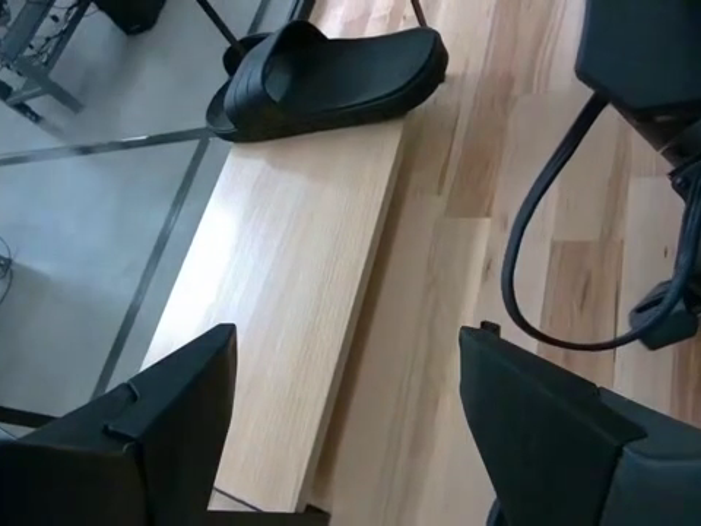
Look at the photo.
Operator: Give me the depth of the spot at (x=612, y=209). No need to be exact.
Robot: 35 cm
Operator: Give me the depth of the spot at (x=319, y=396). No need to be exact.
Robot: 34 cm
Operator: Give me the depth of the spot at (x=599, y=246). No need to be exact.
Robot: 34 cm
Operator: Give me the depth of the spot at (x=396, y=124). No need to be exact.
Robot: 41 cm
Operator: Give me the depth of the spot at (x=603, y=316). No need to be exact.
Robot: 32 cm
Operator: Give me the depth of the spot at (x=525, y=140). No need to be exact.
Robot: 40 cm
